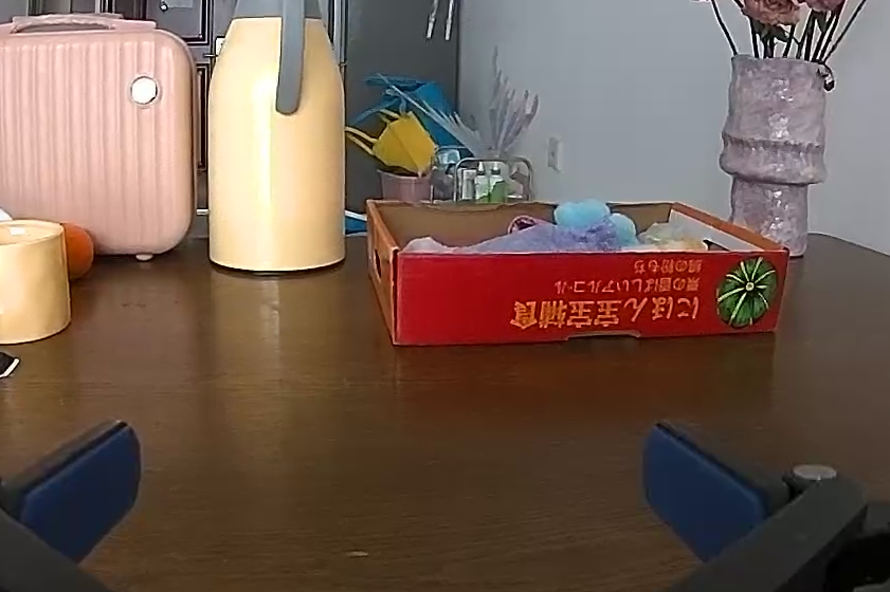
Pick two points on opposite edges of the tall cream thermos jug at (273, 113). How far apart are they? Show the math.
Actual span ≈ 13.7 cm
Endpoints: (206, 113), (345, 113)
Span in the image = 345 - 206 = 139 px
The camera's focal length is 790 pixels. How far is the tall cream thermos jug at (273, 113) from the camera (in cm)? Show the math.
Distance = focal length · actual span / span in the image = 790 · 13.7 / 139 = 77.9 cm
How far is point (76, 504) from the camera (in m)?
0.108
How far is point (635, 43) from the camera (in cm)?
173.8
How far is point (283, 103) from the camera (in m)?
0.725
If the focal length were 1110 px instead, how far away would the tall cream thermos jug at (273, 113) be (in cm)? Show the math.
Distance = focal length · actual span / span in the image = 1110 · 13.7 / 139 = 109.4 cm
